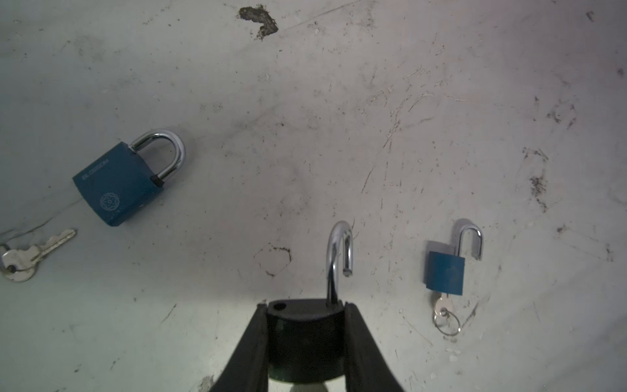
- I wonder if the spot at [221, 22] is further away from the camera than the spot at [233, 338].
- yes
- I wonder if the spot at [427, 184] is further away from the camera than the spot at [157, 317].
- yes
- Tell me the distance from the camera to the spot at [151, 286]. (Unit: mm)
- About 141 mm.
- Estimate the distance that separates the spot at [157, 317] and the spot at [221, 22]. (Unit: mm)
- I'd say 200 mm.
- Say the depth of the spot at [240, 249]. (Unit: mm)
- That's 149 mm.
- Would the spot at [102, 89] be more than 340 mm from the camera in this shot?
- no
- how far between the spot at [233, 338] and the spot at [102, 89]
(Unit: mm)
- approx 182 mm
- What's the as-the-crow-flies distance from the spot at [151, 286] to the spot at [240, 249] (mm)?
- I get 59 mm.
